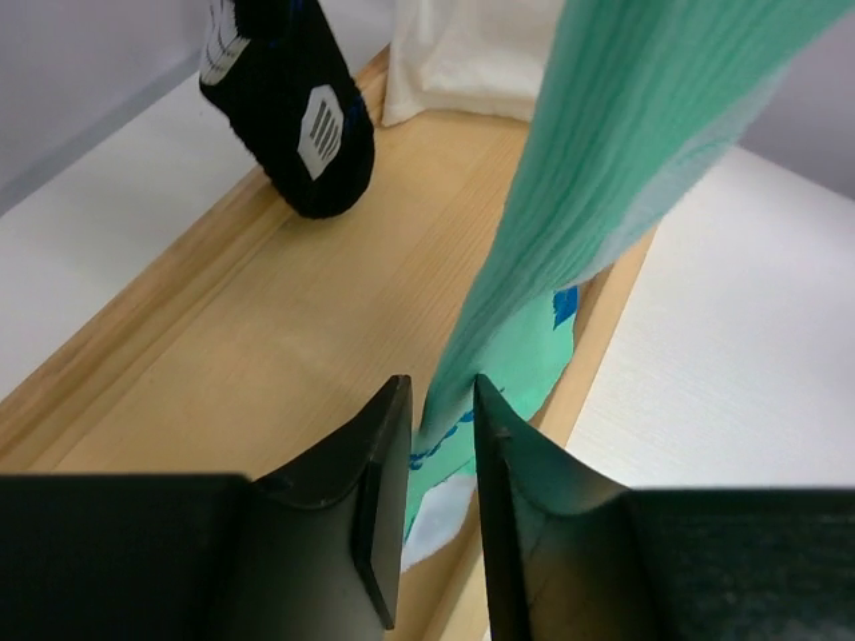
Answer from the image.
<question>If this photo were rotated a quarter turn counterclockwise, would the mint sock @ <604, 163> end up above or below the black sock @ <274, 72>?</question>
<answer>above</answer>
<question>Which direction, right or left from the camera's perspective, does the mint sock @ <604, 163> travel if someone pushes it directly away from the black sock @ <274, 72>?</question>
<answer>right</answer>
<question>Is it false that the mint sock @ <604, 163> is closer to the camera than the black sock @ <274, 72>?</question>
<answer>no</answer>
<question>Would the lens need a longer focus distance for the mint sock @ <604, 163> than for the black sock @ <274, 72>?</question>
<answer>no</answer>
